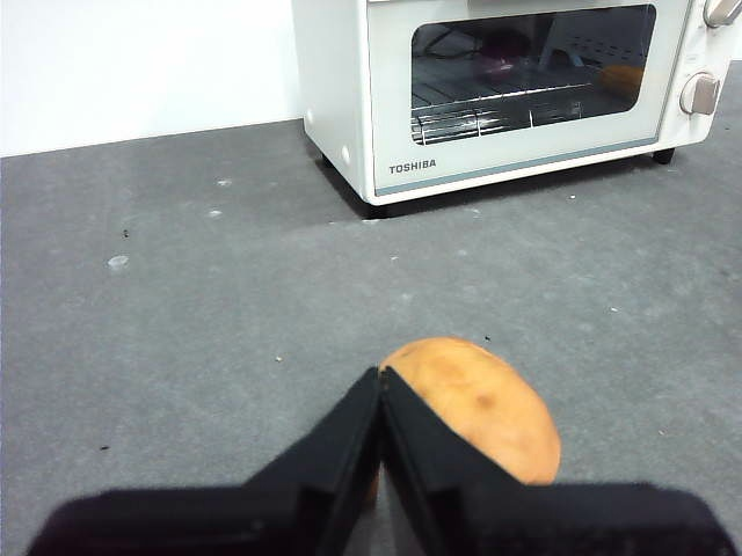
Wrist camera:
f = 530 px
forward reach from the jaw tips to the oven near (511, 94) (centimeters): 36
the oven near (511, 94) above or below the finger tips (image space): above
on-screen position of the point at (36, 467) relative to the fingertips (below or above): below
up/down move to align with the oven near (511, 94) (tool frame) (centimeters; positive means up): 6
